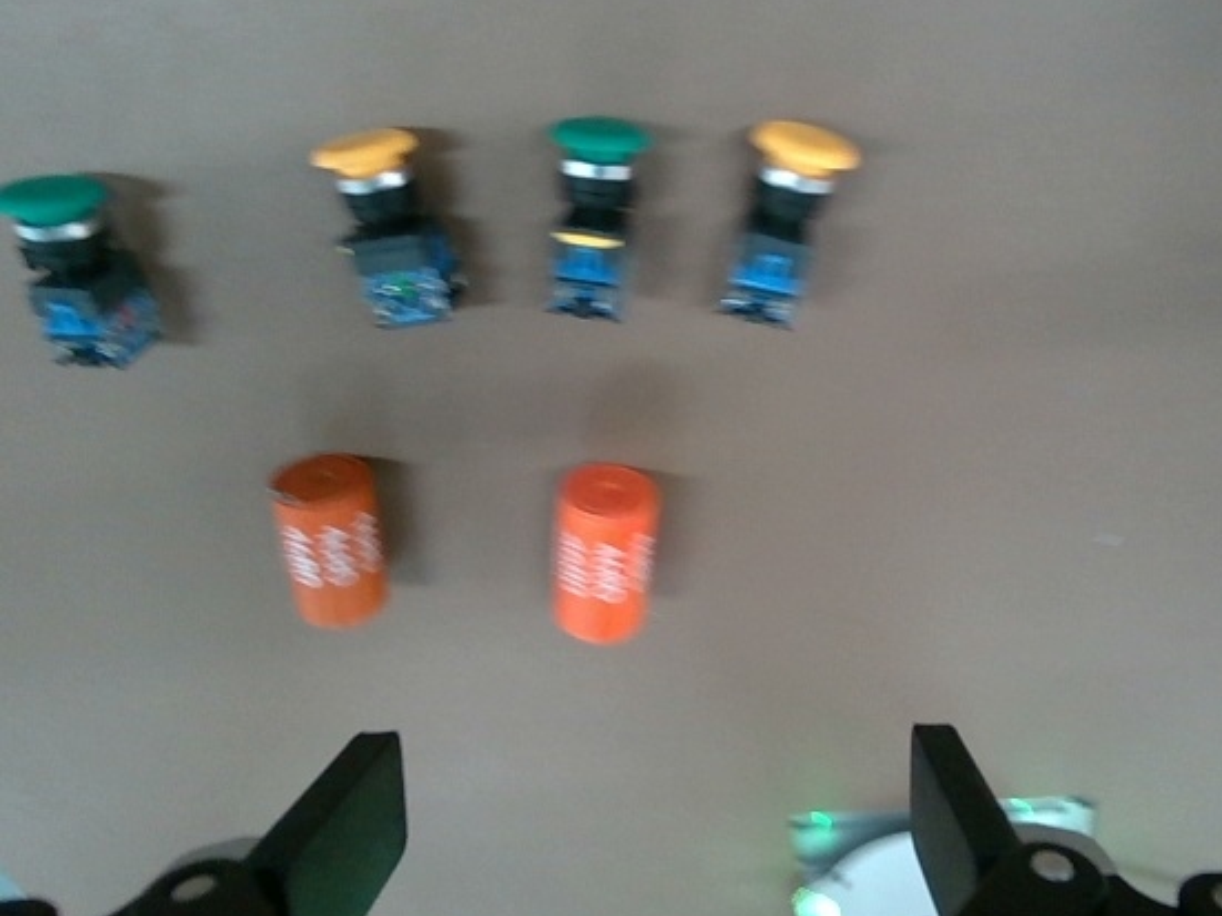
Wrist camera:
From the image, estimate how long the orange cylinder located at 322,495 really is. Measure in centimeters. I'd guess 9.1 cm.
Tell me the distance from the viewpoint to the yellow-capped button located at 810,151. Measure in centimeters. Close to 32.6 cm.
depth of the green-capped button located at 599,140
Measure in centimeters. Around 33.4 cm.
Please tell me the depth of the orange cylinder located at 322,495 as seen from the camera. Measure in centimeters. Roughly 41.6 cm.
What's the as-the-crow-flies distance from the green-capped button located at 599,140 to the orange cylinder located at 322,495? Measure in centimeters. That's roughly 22.2 cm.
